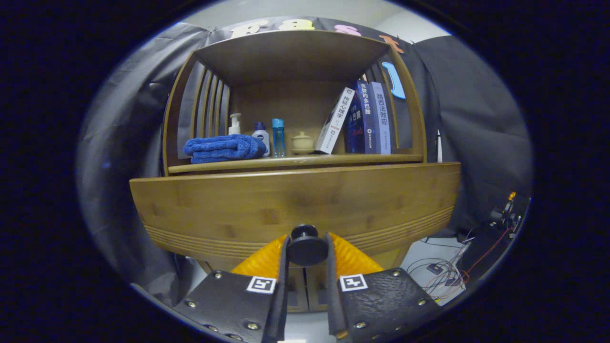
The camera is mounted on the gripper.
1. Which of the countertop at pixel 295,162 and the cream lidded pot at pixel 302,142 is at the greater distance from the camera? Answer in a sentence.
The cream lidded pot is further away.
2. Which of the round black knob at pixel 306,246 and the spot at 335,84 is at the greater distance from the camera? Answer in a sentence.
The spot at 335,84 is further away.
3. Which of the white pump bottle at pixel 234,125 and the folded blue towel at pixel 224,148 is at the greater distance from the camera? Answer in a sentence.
The white pump bottle is further away.
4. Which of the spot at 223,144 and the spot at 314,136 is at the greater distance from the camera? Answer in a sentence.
The spot at 314,136 is further away.
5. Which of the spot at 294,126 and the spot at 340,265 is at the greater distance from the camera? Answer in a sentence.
The spot at 294,126 is further away.
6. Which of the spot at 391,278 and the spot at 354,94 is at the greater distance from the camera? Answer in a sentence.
The spot at 354,94 is further away.
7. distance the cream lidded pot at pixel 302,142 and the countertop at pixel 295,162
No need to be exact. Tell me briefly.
Around 0.25 m, point to point.
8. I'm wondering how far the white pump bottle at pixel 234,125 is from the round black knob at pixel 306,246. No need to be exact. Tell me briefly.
Approximately 0.53 m.
